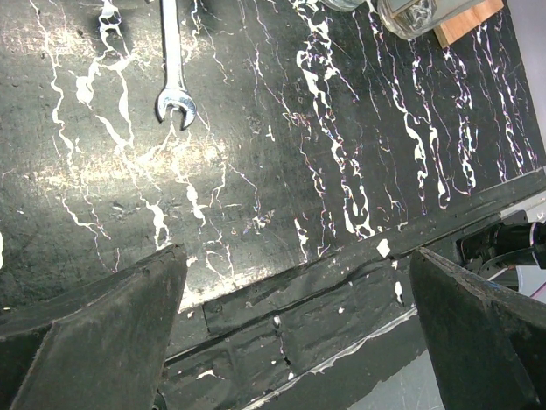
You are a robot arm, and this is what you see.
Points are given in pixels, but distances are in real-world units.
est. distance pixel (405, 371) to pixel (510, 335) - 39.9 cm
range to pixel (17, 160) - 26.9 cm
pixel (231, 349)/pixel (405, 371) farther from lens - pixel (405, 371)
